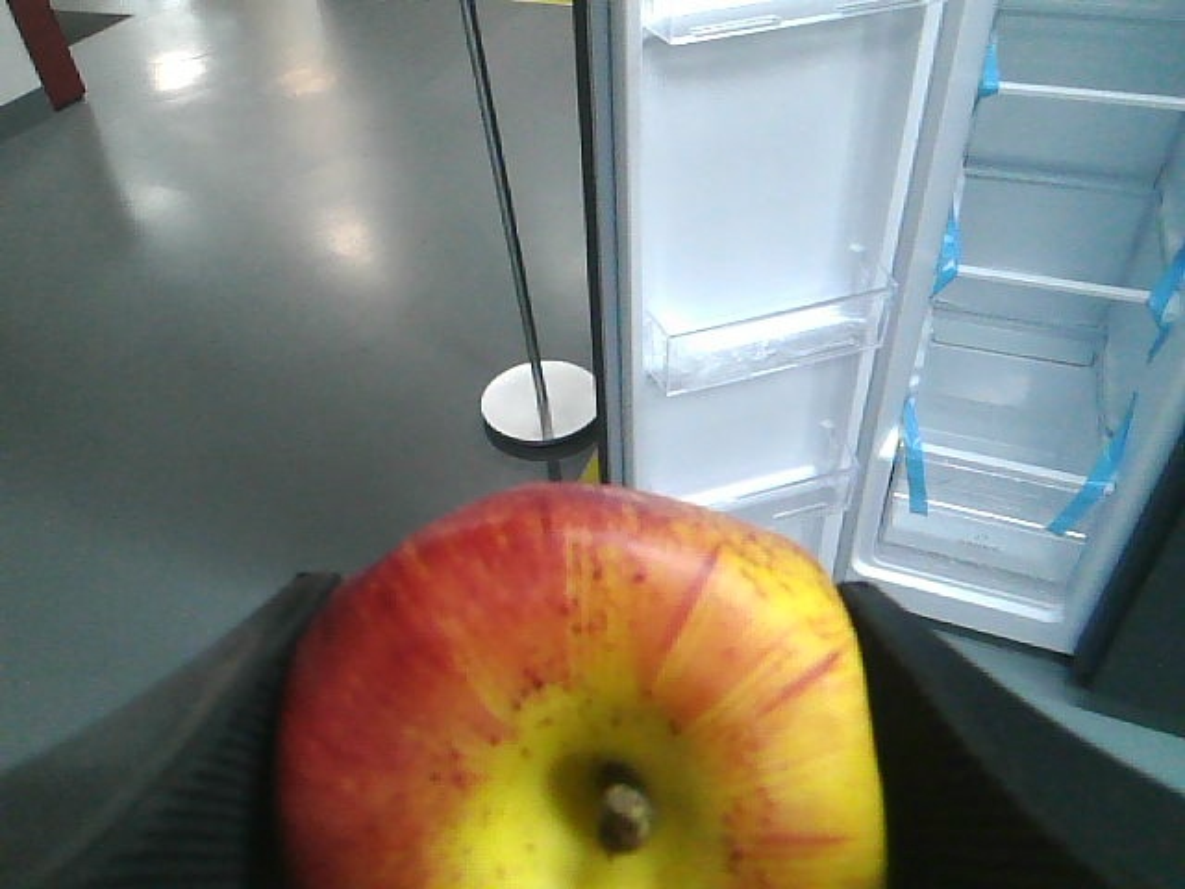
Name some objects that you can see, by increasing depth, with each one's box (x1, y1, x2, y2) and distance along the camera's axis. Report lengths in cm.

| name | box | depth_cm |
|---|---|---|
| white open refrigerator | [578, 0, 1185, 652] | 103.4 |
| metal pole stand | [459, 0, 596, 446] | 204.7 |

